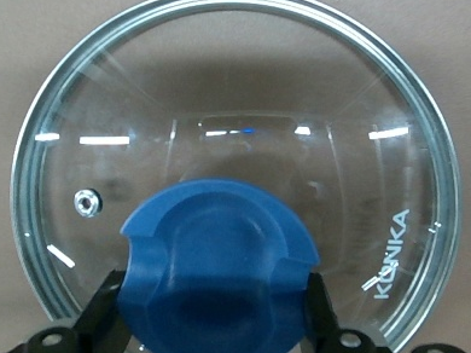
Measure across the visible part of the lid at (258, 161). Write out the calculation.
Physical size ≈ 17.1 cm
Edge pixels: (20, 140), (458, 180)
Apparent size = √((458 - 20)² + (180 - 140)²) = 440 px
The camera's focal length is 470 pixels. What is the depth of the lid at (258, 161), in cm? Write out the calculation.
Depth = focal length · physical size / apparent size = 470 · 17.1 / 440 = 18.3 cm
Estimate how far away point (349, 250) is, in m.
0.190
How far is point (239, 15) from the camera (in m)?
0.175
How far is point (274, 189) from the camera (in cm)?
18.7
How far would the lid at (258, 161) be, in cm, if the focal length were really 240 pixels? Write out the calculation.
Depth = focal length · physical size / apparent size = 240 · 17.1 / 440 = 9.3 cm
